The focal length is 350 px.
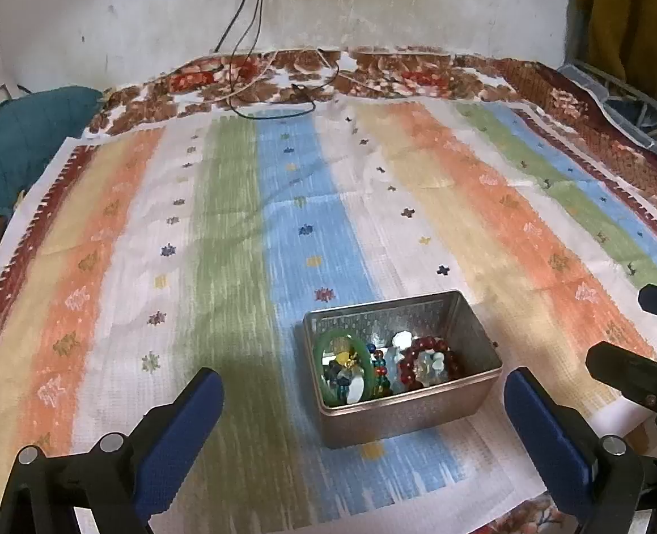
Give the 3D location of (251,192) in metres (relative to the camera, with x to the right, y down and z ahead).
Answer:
(-0.120, -0.114, 0.521)

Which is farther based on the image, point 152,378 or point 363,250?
point 363,250

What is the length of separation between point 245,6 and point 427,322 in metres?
1.037

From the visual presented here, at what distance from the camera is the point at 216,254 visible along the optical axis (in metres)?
0.423

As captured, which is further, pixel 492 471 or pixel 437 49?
pixel 437 49

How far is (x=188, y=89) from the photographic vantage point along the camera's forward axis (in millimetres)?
847

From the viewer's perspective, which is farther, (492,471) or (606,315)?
(606,315)

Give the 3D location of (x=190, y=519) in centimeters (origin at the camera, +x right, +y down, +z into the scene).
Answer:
(-11.3, 19.2, 20.2)

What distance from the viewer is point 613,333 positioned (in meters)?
0.318

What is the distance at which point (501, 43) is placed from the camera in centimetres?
99.3

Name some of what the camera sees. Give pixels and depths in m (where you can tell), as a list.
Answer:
- teal pillow (6, 156)
- silver metal tin (411, 415): 0.238 m
- dark red bead bracelet (417, 350)
- striped cloth (301, 218): 0.474 m
- green bangle (323, 361)

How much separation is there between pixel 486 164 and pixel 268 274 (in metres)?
0.470

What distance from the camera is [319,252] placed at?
428mm

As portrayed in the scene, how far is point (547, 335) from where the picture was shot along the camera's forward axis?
0.324 metres

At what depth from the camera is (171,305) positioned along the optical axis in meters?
0.361

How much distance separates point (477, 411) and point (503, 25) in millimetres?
1326

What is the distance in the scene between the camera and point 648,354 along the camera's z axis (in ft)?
0.944

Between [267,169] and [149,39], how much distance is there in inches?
29.71
